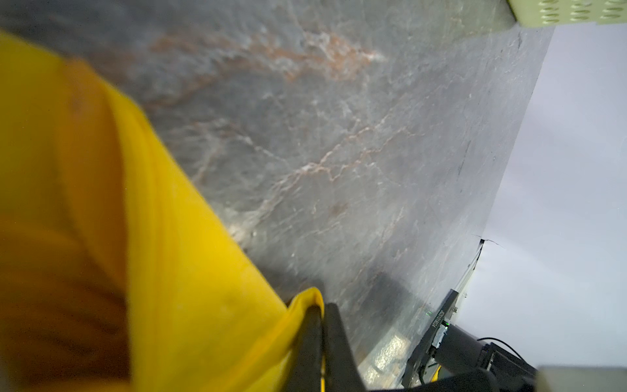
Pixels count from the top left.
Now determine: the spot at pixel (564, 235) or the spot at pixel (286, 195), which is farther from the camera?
The spot at pixel (564, 235).
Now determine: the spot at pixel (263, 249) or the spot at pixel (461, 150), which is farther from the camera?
The spot at pixel (461, 150).
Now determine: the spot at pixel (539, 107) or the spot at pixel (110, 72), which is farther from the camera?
The spot at pixel (539, 107).
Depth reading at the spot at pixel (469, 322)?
Approx. 62.8 centimetres.
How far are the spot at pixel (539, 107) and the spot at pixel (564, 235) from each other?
Approx. 24.8 centimetres.
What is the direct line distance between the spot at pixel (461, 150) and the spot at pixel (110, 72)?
Approx. 21.3 centimetres.
